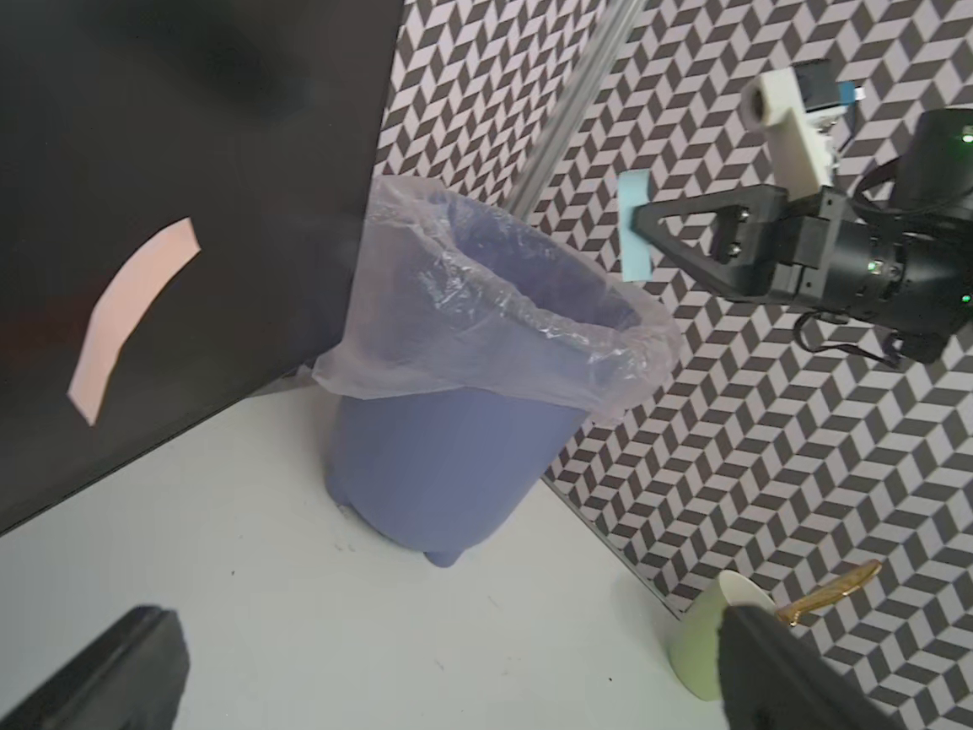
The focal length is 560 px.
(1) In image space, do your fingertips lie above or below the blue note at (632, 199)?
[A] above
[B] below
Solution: B
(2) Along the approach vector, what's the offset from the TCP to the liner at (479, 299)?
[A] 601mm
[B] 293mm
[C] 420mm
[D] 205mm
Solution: B
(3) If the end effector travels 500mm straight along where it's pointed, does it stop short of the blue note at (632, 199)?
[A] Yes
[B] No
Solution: B
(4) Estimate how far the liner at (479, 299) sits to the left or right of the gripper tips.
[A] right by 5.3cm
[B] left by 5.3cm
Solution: A
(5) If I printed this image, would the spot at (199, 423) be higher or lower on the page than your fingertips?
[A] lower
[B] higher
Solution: B
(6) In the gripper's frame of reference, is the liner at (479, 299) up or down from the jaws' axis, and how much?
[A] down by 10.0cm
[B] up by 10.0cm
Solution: A
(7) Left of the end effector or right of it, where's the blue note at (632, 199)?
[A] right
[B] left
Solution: A
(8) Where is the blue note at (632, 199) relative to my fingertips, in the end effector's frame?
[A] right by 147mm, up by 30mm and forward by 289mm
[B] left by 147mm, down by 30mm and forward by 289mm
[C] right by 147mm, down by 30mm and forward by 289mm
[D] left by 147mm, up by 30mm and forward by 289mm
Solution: C
